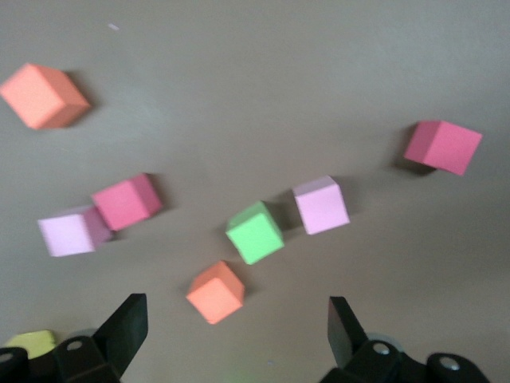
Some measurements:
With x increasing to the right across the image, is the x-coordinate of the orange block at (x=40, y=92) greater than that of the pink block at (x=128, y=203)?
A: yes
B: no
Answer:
B
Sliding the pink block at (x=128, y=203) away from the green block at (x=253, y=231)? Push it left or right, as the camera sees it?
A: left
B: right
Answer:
A
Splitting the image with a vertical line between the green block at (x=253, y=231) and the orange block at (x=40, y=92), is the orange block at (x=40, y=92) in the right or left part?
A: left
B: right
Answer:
A
